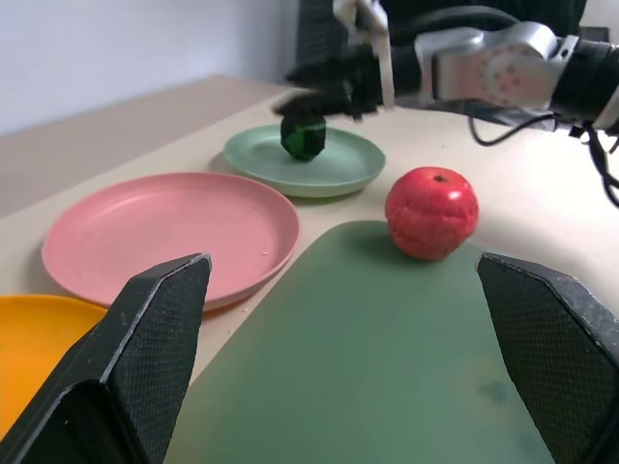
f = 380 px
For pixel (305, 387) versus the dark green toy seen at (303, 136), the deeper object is the dark green toy seen at (303, 136).
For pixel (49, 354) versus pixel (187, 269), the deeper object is pixel (49, 354).
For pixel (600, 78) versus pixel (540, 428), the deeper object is pixel (600, 78).
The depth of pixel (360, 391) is 217 mm.
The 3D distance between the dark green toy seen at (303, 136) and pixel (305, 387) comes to 314 mm.
